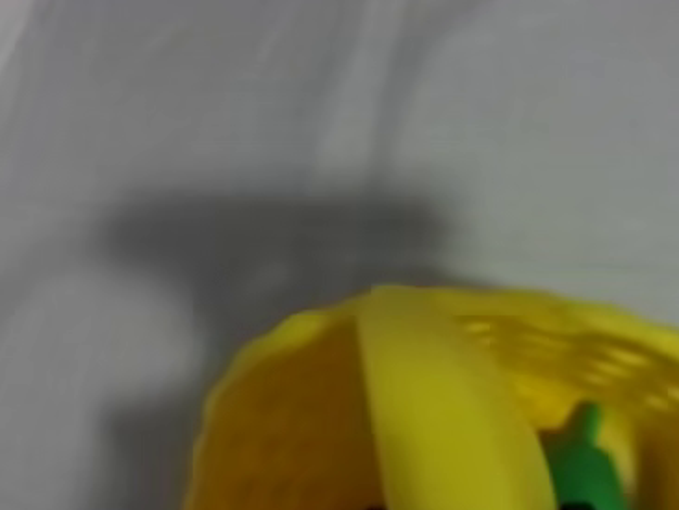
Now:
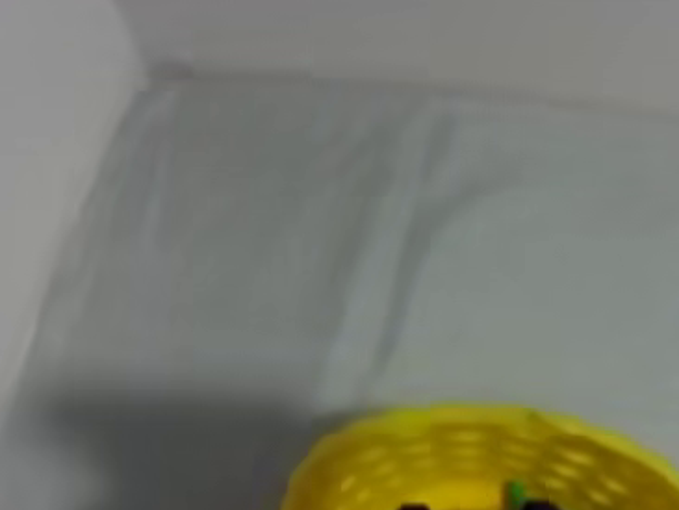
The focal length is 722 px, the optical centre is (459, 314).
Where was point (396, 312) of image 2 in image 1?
[382, 143]
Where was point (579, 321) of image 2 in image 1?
[629, 150]
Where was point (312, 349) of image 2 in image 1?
[276, 199]
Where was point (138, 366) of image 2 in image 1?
[73, 239]
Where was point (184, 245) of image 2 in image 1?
[122, 83]
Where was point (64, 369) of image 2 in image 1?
out of view
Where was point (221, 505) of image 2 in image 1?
[173, 408]
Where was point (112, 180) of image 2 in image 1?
[43, 18]
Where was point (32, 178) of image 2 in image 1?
out of view
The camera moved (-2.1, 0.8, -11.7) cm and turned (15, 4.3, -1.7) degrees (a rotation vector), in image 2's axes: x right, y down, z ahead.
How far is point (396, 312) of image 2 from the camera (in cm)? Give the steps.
Match in image 1: (382, 143)
Lens distortion: small
Corrected for the turn = (382, 143) rotated by (-15, -4.3, 1.7) degrees = (331, 331)
Parallax in x = 331 - 396 = -65 px
Pixels from centre = 331 - 459 = -128 px
Depth = (focal length · move right - pixels from centre · move ahead) / parallax = (722 · (-2.1) - (-128) · (-11.7)) / (-65) = (-1516.2 - 1497.6) / (-65) = -3013.8 / (-65) = 46.4 cm
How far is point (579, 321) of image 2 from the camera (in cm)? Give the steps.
Match in image 1: (629, 150)
Lens distortion: too large to triangulate
Depth ≈ 44.6 cm
